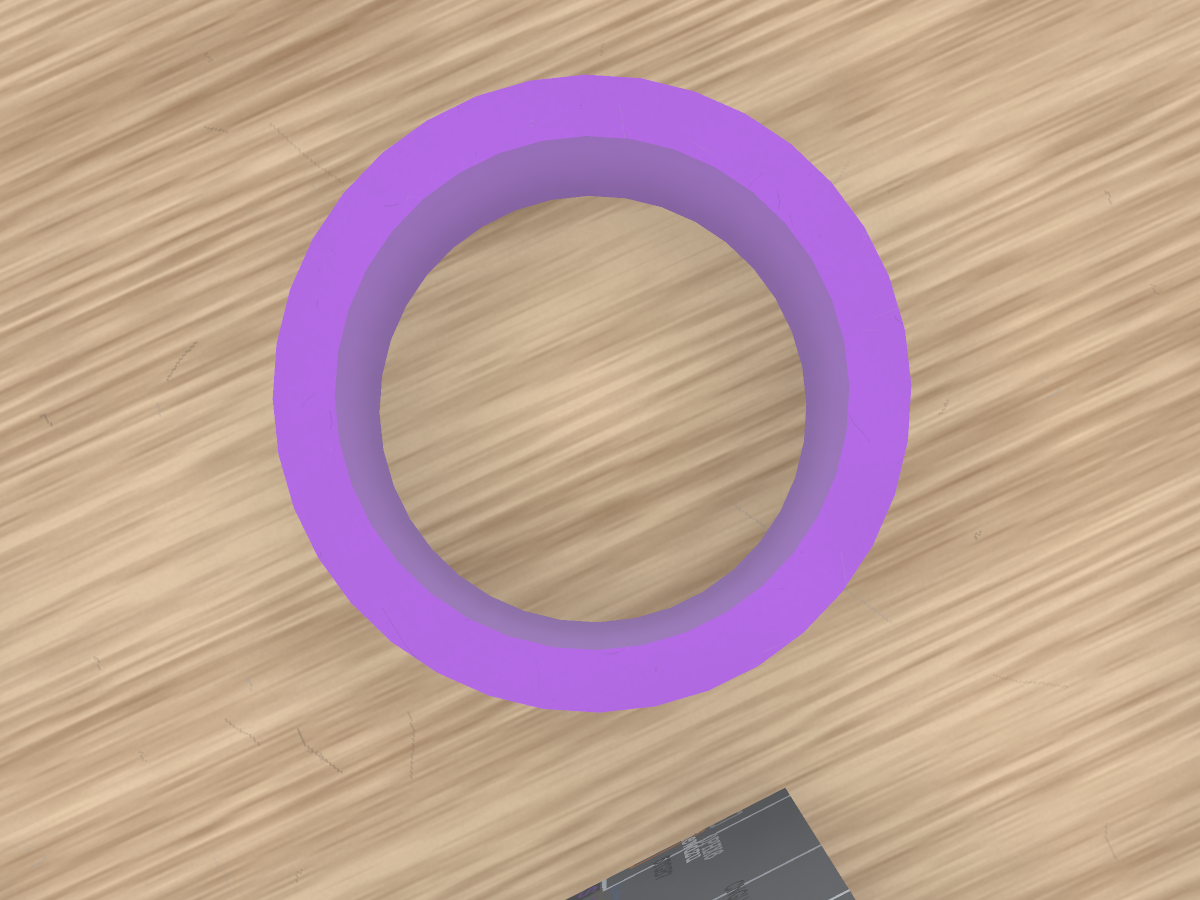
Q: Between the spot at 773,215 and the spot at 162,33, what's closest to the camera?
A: The spot at 773,215
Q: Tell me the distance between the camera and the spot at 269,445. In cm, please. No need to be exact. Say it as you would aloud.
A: Twenty-eight centimetres
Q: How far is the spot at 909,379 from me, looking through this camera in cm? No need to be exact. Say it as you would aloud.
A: Twenty-three centimetres
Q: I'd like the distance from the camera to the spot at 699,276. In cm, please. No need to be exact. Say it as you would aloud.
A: Twenty-eight centimetres
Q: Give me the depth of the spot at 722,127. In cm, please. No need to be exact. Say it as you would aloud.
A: Twenty-three centimetres
